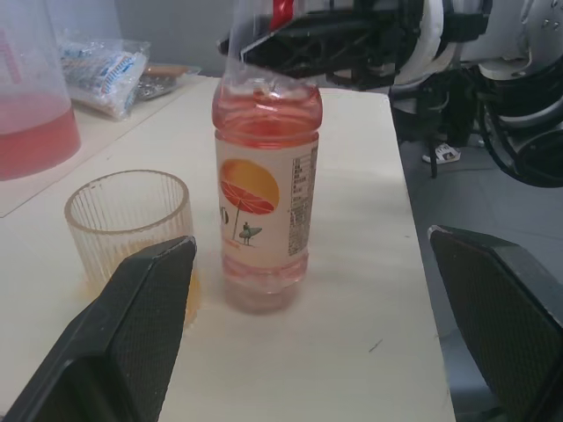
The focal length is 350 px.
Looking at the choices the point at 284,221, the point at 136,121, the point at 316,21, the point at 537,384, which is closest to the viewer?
the point at 537,384

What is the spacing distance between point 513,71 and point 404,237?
154 millimetres

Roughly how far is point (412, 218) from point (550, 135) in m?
0.13

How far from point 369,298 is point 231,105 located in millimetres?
167

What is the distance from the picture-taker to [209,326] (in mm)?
233

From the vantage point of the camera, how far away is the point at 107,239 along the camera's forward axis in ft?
0.59

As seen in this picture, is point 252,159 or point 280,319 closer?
point 252,159

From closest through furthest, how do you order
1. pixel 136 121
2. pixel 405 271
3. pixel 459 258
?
pixel 459 258 < pixel 405 271 < pixel 136 121

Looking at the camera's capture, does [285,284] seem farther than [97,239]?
Yes

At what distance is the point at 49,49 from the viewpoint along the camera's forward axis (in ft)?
1.26

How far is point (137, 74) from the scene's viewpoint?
539 mm

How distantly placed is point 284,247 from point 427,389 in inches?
4.65

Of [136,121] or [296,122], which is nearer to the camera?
[296,122]

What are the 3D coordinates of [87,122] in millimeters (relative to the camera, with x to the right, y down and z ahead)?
(-290, -133, 517)

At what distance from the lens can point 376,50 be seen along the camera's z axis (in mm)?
180

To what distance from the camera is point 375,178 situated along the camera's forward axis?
40.8cm

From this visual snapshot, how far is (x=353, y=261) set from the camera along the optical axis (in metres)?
0.29

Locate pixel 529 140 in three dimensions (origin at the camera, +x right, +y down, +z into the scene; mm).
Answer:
(206, -59, 282)

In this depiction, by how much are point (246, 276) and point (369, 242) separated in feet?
0.42

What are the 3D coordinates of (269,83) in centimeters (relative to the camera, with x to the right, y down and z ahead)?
(-0.6, -6.6, 17.9)

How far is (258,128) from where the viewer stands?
0.18 meters

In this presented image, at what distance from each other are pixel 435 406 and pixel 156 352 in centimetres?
18.3

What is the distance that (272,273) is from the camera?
232 millimetres
